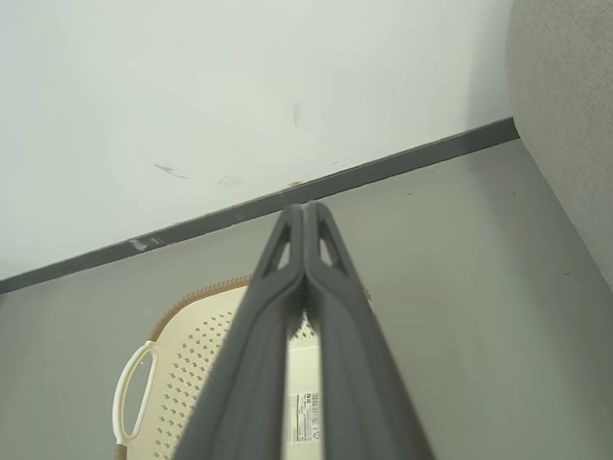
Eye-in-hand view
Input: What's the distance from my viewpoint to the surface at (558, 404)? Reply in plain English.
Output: In camera coordinates, the surface at (558, 404) has a depth of 0.419 metres.
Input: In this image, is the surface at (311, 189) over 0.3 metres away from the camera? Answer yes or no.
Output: yes
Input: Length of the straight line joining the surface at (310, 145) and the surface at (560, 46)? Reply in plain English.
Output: The distance of the surface at (310, 145) from the surface at (560, 46) is about 0.367 metres.
